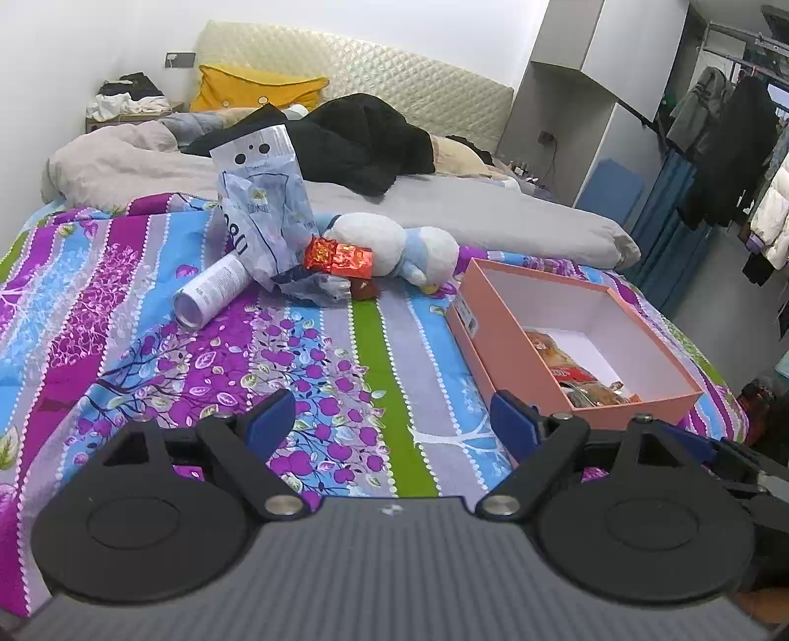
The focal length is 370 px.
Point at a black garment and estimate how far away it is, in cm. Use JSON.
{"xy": [354, 141], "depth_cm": 95.7}
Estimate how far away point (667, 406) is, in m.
0.39
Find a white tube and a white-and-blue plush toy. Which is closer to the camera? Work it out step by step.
White tube: at (209, 292), depth ≈ 43.5 cm
White-and-blue plush toy: at (420, 254), depth ≈ 61.9 cm
Compare the depths: 43.5 < 61.9
Closer to the camera: white tube
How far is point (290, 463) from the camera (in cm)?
32.5
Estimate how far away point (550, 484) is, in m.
0.07
